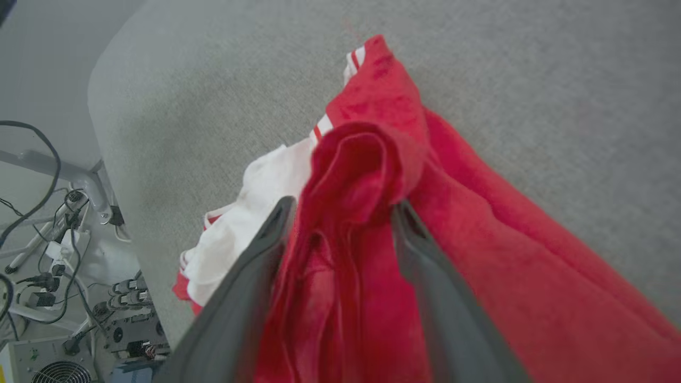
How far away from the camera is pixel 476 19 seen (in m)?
0.141

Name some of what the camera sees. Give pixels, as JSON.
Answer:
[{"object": "fan grille", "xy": [58, 372]}]

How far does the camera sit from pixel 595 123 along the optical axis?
107 mm

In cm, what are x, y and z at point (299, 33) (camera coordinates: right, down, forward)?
(-2.8, -10.9, 18.4)

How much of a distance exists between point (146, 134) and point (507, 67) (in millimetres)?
272

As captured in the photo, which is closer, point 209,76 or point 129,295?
point 209,76

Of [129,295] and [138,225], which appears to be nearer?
[138,225]

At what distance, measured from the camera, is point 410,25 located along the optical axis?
0.154 meters

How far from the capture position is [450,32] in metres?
0.144

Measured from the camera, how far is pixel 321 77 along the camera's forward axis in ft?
0.542

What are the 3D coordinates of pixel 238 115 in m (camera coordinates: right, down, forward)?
(-0.072, -0.050, 0.184)

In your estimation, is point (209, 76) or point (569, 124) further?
point (209, 76)

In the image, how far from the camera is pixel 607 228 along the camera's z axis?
0.310 ft

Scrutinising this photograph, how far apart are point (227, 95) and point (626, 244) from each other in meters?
0.235

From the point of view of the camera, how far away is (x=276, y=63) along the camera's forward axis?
18.3 cm

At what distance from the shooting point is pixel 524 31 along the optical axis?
0.427 ft

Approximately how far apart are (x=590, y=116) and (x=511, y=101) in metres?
0.033

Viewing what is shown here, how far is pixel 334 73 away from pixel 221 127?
0.298 ft
